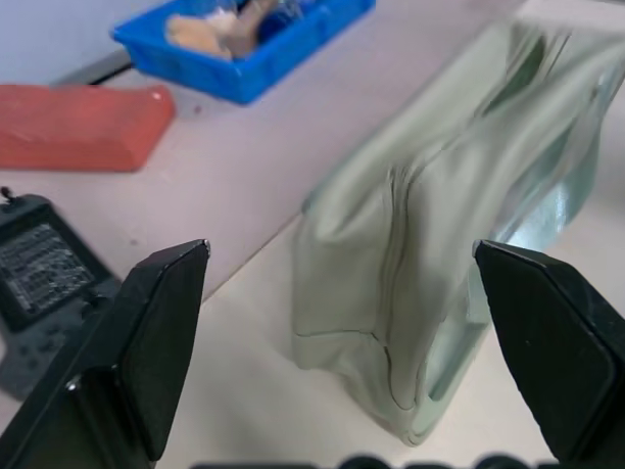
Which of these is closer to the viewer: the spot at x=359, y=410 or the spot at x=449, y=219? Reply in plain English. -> Going with the spot at x=449, y=219.
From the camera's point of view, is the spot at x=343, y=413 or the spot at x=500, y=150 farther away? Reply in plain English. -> My answer is the spot at x=343, y=413.
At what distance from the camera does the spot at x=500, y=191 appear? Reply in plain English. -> About 14.4 cm from the camera.
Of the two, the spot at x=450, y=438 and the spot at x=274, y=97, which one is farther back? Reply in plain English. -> The spot at x=274, y=97 sits farther back.
